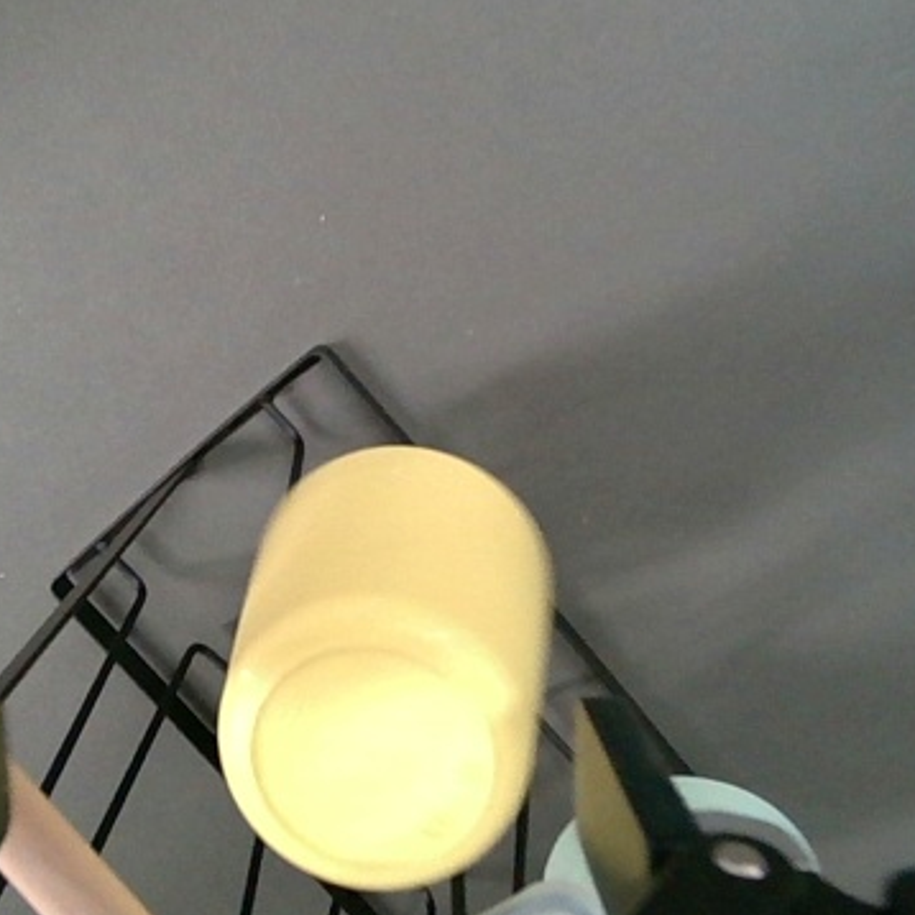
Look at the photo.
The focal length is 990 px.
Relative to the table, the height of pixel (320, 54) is 0.000m.
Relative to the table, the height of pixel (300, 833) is 0.155m.
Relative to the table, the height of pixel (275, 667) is 0.150m.
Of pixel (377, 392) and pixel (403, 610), pixel (403, 610) is higher.
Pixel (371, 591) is 0.145m above the table.
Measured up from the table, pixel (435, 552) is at 0.128m.
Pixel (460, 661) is 0.152m above the table.
